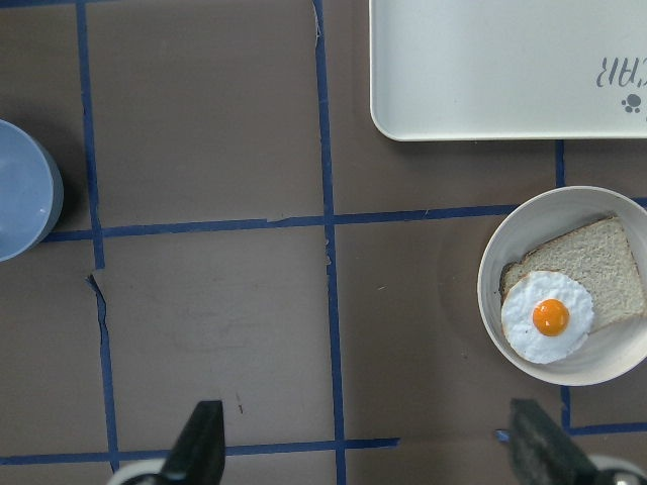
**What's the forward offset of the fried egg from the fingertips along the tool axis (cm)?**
The forward distance from the fingertips along the gripper's axis to the fried egg is 29.6 cm.

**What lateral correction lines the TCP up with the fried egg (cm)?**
Measured sideways from the fingers, the position of the fried egg is 20.1 cm to the right.

